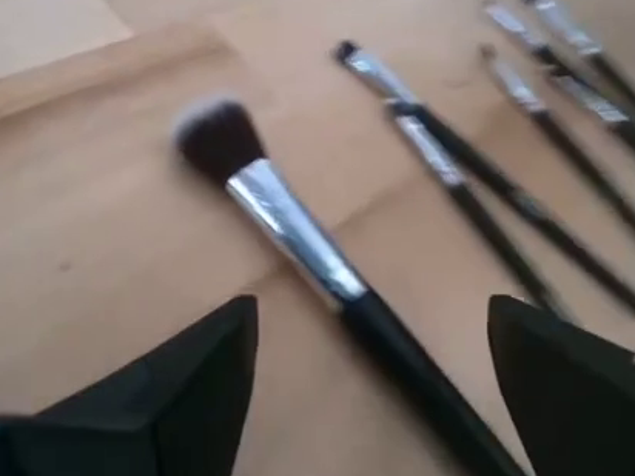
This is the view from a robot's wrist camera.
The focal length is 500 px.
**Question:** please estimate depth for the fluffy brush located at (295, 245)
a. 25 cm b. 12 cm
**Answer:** b

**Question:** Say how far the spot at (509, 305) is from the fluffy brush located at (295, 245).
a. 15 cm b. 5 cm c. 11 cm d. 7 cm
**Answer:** b

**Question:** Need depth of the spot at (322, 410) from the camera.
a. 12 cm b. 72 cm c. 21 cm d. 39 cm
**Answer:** a

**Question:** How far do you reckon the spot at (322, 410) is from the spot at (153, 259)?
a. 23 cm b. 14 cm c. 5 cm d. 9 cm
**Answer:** c

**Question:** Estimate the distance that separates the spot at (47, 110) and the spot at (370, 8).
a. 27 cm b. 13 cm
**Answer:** b

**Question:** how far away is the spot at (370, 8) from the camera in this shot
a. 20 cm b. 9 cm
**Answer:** a

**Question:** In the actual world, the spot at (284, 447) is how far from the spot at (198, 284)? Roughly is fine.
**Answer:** 4 cm

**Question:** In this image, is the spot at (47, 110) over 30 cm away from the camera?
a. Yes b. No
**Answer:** b

